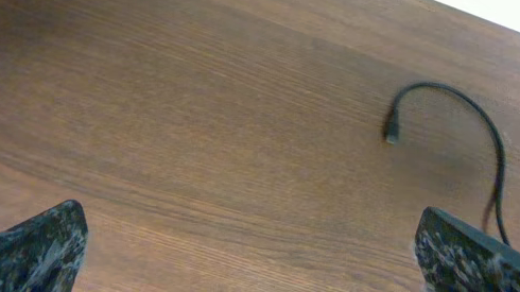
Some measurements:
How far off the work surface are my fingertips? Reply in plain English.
The tips are 25.9 cm up.
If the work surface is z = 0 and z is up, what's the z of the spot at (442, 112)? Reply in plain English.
It's 0.0 cm up.
